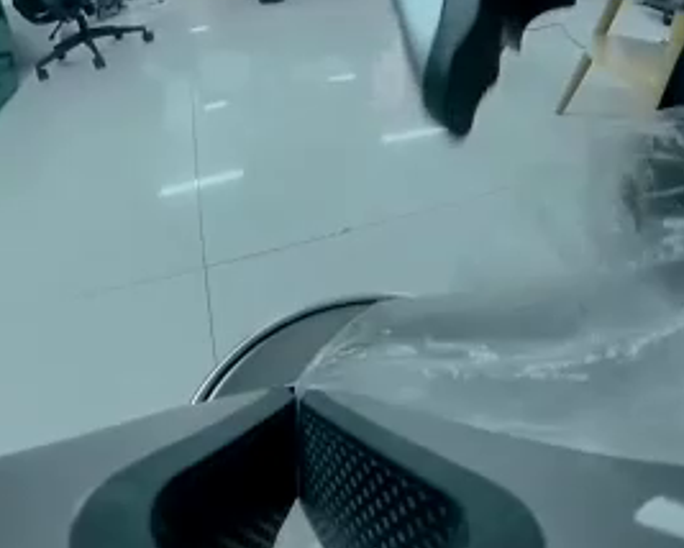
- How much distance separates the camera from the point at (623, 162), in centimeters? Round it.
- About 87cm.
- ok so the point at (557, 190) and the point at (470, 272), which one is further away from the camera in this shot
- The point at (557, 190).
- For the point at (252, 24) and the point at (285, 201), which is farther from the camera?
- the point at (252, 24)
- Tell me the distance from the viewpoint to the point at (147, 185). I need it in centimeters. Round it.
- 86cm or so.
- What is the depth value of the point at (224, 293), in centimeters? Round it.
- It's about 65cm away.
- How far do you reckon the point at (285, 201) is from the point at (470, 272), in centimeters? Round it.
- They're about 40cm apart.
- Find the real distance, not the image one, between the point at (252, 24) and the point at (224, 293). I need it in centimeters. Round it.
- Close to 181cm.
